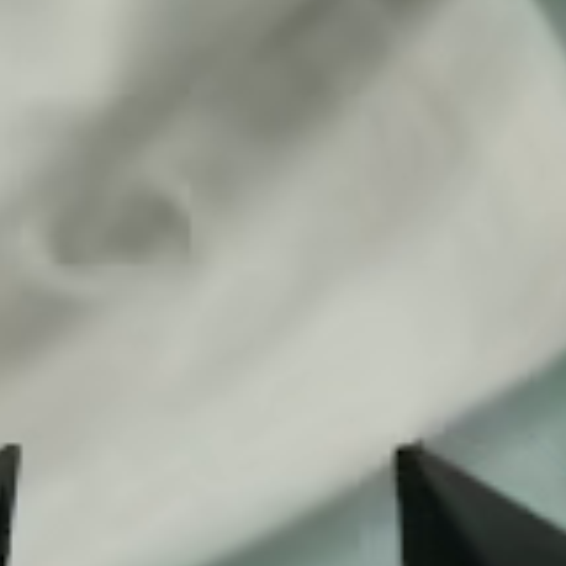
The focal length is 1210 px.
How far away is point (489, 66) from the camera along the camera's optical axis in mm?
213

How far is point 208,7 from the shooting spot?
0.754 ft

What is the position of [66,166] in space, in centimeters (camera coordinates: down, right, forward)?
(-2.4, -4.5, 24.9)

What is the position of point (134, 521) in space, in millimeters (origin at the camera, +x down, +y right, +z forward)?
(50, -31, 257)

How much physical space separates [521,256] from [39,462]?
116mm

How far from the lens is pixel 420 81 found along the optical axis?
21.9 centimetres

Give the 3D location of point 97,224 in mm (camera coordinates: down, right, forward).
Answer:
(-12, -39, 252)

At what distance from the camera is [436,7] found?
0.710ft

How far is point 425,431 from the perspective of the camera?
0.743 feet

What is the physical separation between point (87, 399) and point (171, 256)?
0.038 meters

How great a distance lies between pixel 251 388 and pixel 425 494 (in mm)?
68

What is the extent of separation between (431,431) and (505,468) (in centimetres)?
1.5

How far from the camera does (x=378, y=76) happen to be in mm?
222

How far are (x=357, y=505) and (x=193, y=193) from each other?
69 millimetres

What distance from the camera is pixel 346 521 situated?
23.6 centimetres

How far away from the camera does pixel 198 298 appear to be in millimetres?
244

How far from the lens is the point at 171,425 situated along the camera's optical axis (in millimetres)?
250

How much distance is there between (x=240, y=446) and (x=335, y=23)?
0.279ft
